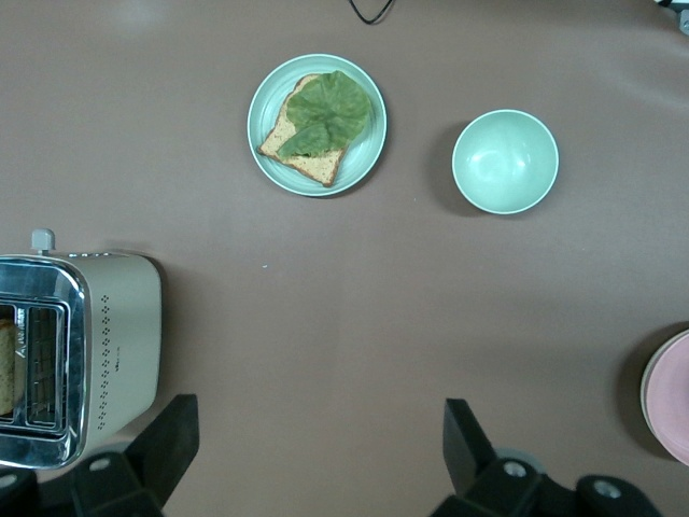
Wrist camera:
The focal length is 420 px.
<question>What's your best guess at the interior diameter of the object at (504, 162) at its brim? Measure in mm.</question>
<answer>Around 125 mm.</answer>
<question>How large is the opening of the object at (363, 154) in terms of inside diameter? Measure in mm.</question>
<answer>Around 188 mm.</answer>
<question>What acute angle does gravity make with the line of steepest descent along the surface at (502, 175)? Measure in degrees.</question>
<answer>Around 85°.</answer>
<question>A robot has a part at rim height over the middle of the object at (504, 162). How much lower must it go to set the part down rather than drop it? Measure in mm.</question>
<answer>Around 39 mm.</answer>
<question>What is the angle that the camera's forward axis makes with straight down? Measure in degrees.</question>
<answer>Around 6°.</answer>
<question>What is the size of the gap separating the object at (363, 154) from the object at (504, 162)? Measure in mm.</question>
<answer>Around 95 mm.</answer>
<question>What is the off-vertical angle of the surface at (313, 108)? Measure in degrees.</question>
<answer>Around 84°.</answer>
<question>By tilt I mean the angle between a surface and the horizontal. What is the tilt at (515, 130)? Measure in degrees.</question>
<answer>Around 45°.</answer>
